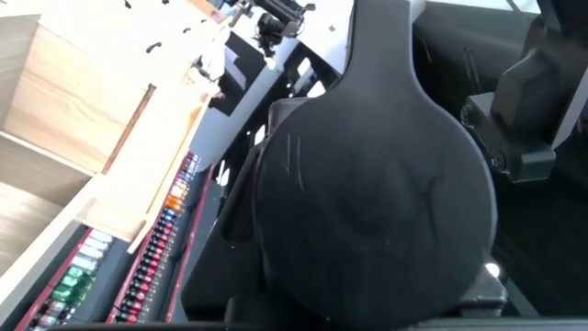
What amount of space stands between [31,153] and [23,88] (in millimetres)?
157

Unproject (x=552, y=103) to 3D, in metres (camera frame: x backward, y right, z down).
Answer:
(-0.209, 0.182, -0.043)

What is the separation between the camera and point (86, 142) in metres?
0.750

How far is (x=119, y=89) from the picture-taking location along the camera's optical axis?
0.705 meters

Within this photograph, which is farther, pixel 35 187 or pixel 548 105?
pixel 35 187

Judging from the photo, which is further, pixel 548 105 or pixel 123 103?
pixel 123 103

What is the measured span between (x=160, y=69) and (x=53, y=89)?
0.248m

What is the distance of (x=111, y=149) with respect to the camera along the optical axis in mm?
768

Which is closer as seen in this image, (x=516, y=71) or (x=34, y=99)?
(x=516, y=71)

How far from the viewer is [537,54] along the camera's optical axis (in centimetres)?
21.6

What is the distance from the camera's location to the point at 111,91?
70.4 centimetres

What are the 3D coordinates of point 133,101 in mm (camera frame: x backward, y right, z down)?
(-723, -387, -154)

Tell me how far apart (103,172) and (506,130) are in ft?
2.884

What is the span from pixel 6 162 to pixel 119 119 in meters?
0.293

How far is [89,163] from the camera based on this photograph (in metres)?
0.774

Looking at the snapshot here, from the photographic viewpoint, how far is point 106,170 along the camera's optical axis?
0.793 metres

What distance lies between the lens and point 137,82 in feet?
2.313

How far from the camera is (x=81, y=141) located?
745mm

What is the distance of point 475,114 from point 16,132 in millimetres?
939

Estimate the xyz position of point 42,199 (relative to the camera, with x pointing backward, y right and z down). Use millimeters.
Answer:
(-782, -662, 90)

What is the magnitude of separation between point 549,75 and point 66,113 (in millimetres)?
880
